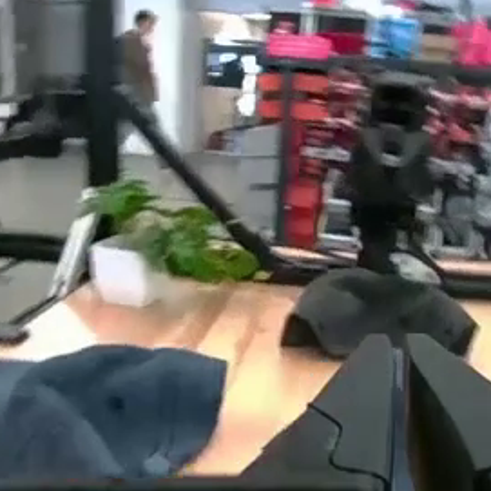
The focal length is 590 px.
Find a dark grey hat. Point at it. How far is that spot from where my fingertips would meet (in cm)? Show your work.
Where the fingertips would meet: at (386, 356), depth ~ 10.9 cm
Dark grey hat: at (357, 301), depth ~ 63.1 cm
Forward = object depth - fingertip depth = 63.1 - 10.9 = 52.2 cm
Right of the fingertips ~ 1.9 cm
Down from the fingertips ~ 2.9 cm
Straight-line distance = sqrt(forward**2 + right**2 + down**2) = sqrt(52.2**2 + 1.9**2 + 2.9**2) = 52.3 cm
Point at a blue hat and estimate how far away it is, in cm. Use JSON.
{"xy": [71, 417], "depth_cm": 33.6}
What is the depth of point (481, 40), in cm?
225.5
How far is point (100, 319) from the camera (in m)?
0.62
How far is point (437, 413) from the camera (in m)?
0.07
